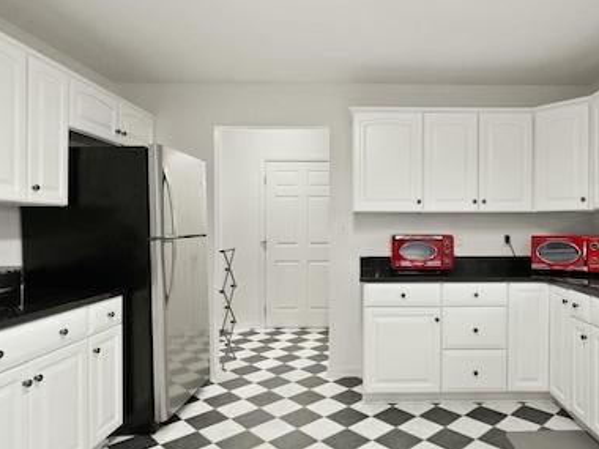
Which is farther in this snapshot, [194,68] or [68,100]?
[194,68]

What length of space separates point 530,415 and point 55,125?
133 inches

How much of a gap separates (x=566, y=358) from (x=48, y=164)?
326 centimetres

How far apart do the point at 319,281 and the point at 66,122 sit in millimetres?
3048

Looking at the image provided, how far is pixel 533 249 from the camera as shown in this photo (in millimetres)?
2864

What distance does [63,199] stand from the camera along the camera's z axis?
261 centimetres

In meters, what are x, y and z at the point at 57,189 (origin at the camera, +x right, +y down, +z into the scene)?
(-1.30, -0.19, 2.56)

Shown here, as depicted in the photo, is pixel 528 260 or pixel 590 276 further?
pixel 528 260

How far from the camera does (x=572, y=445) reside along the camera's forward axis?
204cm

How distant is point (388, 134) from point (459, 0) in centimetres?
113

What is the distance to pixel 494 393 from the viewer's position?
264 centimetres

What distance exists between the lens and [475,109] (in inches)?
116

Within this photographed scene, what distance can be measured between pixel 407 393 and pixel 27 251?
2.57 m

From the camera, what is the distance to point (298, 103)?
349 centimetres

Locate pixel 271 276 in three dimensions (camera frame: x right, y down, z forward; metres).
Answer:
(-0.27, 0.63, 5.00)

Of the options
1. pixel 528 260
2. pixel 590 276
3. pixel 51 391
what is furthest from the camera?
pixel 528 260

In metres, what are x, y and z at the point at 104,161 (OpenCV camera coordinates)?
(-1.12, -0.38, 2.71)

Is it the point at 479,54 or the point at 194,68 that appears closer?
the point at 479,54

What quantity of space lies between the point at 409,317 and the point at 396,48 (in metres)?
1.86

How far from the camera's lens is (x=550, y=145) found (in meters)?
2.77

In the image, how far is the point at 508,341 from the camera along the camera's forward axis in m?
2.61

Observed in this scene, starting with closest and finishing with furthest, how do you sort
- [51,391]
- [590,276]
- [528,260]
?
[51,391], [590,276], [528,260]

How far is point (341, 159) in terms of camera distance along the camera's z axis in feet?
11.2
